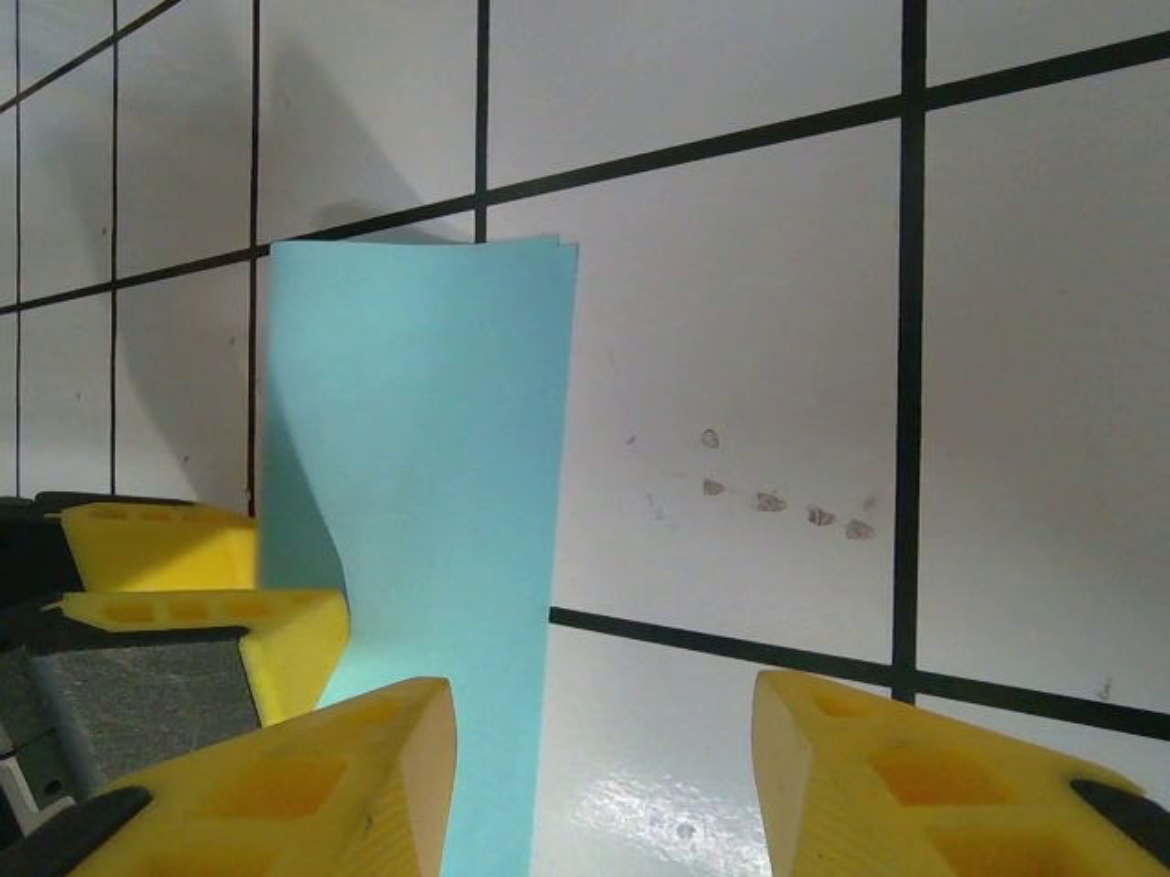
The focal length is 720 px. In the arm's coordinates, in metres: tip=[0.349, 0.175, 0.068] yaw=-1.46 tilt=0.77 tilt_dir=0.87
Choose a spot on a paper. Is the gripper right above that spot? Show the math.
Paper: pixel (421, 357)
Going straight down, the gripper lands at: (761, 637)
Offset right in the image ≈ -0.090 m
Offset up in the image ≈ 0.065 m
Image right, in the arm's axes = (cos(yaw), sin(yaw)) = (cos(-1.46), sin(-1.46)) = (0.111, -0.994)
Image up, in the arm's axes = (-sin(yaw), cos(yaw)) = (0.994, 0.111)
Move = offset right × image right + offset up × image up = -0.090 × (0.111, -0.994) + 0.065 × (0.994, 0.111) = (0.055, 0.097) m
Goal = tip + move = (0.349, 0.175) + (0.055, 0.097) = (0.404, 0.272) m
Distance to move = √(0.055² + 0.097²) = 0.112 m
Lined up (within 0.02 m)? 0.112 ≥ 0.02, so no
